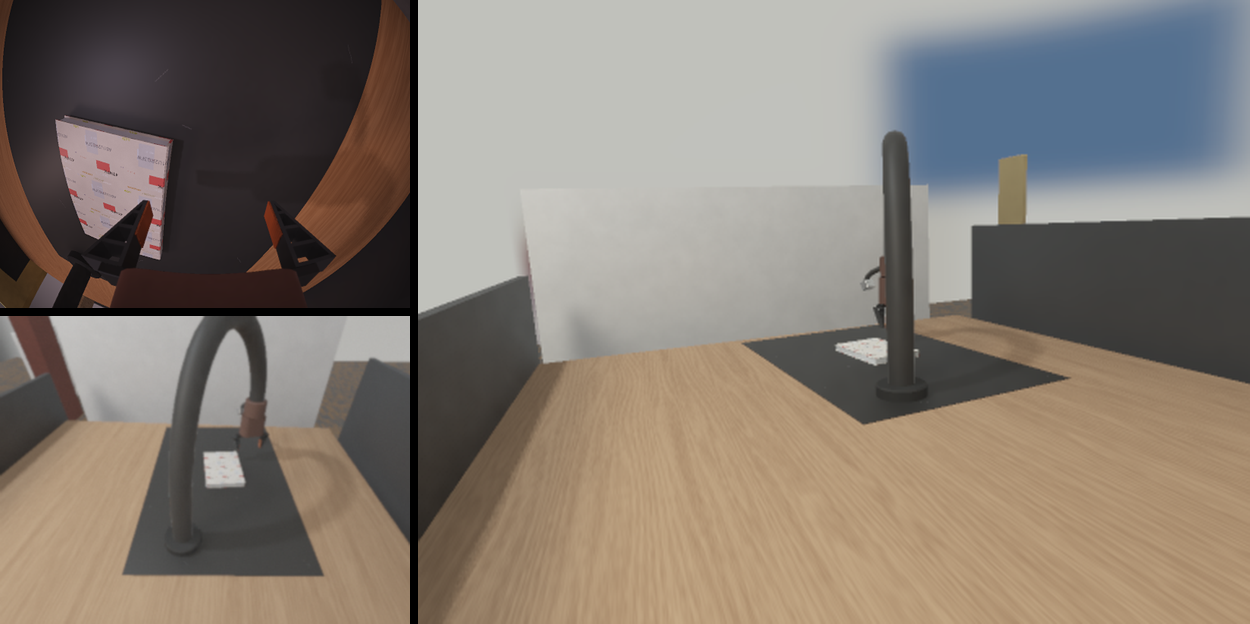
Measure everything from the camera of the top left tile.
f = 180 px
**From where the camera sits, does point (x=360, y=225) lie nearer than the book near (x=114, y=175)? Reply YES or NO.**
NO

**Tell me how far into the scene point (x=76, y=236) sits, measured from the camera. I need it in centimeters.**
24.0 centimeters

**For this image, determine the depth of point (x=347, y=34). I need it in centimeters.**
8.6 centimeters

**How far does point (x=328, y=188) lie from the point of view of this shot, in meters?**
0.154 meters

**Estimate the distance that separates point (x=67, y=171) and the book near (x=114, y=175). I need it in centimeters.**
6.6 centimeters

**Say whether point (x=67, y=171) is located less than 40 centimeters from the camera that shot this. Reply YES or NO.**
YES

